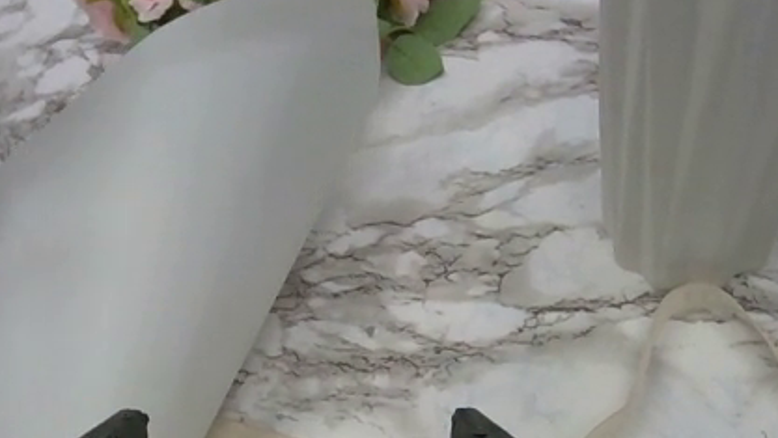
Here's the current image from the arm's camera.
Question: If the leaf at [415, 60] were moved to exactly where the vase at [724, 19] is, would it look smaller in the photo?
Answer: No

Question: If the camera's view of one object were obstructed by the other after lining them up, which would be doing the obstructing, the vase or the leaf?
Answer: The vase

Question: Between saying the vase is on the photo's right and saying it is on the photo's left, which is accurate, the first or the second?
Answer: The first

Question: If the leaf were moved halfway toward the vase, would it then be left of the vase in the camera's view?
Answer: Yes

Question: Which sideways error, left or right from the camera's view, does the gripper have when the leaf is the reference?
Answer: Left

